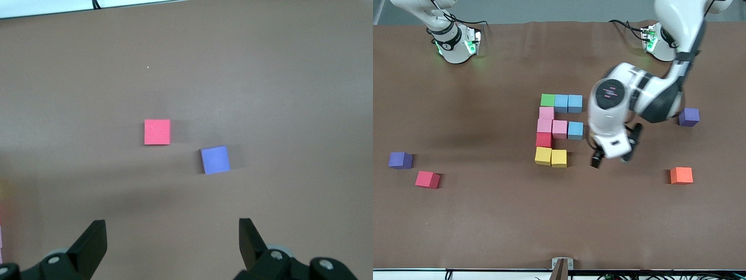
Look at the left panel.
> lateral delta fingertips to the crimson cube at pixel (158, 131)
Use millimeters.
Estimate: 56 mm to the left.
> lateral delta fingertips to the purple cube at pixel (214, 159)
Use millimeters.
Estimate: 78 mm to the right.
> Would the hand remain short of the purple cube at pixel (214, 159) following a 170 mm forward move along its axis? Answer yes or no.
Yes.
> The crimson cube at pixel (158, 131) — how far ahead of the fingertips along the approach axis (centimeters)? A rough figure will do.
Roughly 38 cm.
